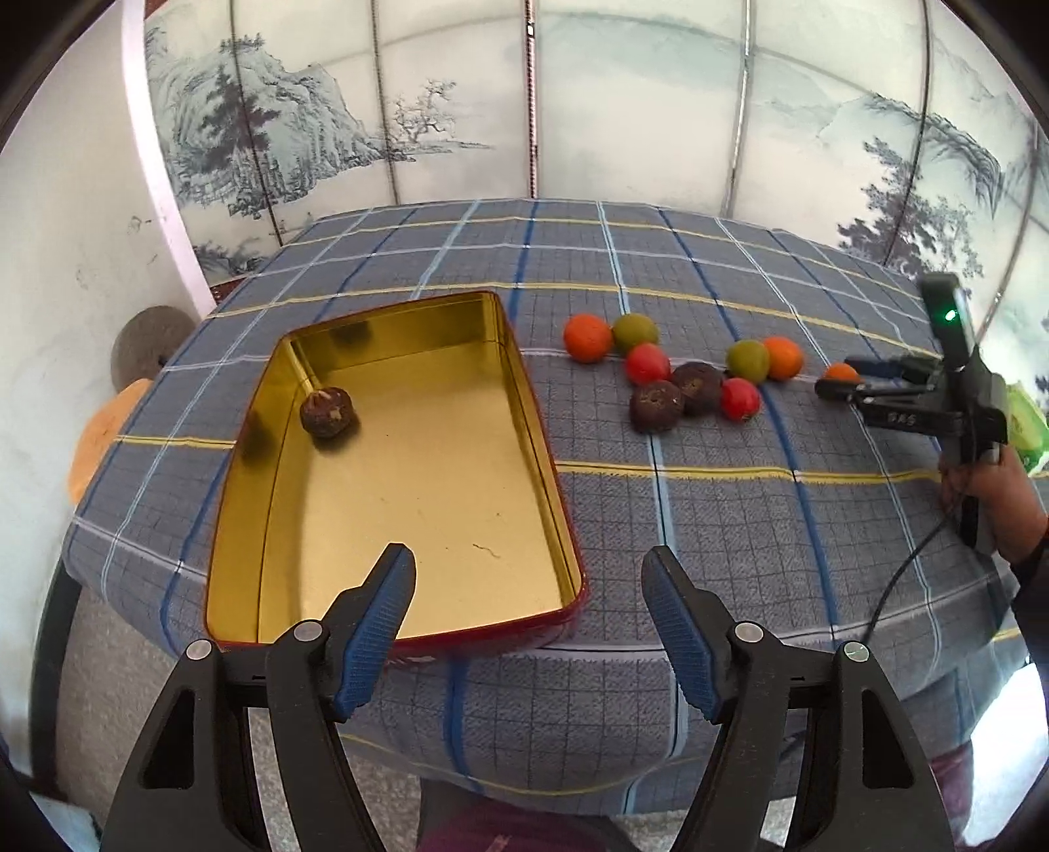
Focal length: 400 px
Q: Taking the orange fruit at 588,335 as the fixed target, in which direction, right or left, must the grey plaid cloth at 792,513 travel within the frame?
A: Left.
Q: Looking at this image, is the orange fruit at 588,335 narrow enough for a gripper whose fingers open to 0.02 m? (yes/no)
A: No.
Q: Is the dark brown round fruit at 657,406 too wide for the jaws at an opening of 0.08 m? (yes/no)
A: No.
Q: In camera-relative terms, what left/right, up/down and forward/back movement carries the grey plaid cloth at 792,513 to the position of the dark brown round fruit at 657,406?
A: 0.085 m to the left, 0.067 m up, 0.032 m forward.
